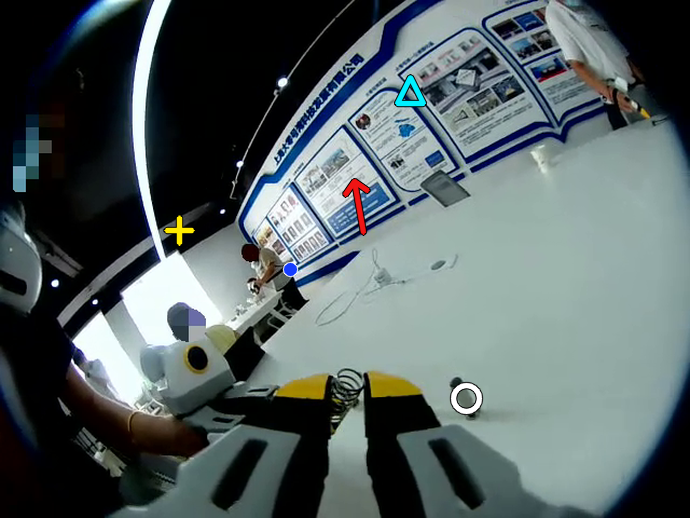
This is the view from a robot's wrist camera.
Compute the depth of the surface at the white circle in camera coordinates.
Roughly 0.15 m from the viewpoint.

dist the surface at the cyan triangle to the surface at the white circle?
roughly 2.31 m

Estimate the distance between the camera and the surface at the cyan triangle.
About 1.58 m.

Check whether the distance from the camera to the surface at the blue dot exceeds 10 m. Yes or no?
No.

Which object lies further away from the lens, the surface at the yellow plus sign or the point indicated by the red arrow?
The surface at the yellow plus sign sits farther back.

